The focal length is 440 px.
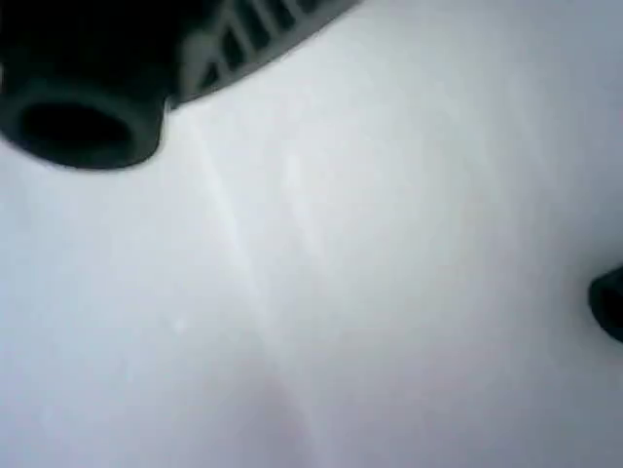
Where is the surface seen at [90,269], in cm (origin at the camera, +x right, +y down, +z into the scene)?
(-11.8, 2.3, 24.4)

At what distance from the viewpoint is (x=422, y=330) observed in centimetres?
23.7

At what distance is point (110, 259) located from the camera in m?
0.242

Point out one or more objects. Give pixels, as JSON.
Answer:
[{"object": "sleeve", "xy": [79, 97]}]

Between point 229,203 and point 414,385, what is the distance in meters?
0.141

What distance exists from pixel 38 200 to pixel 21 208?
0.034ft

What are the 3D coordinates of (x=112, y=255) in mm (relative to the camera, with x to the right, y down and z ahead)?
(-105, 16, 241)

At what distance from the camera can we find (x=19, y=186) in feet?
0.770

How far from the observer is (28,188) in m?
0.235

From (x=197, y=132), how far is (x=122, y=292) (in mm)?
98

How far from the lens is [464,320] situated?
0.234 meters

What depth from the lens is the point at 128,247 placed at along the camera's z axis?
240mm

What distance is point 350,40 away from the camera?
20.9cm

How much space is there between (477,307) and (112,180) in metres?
0.202

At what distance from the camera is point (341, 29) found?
8.17 inches
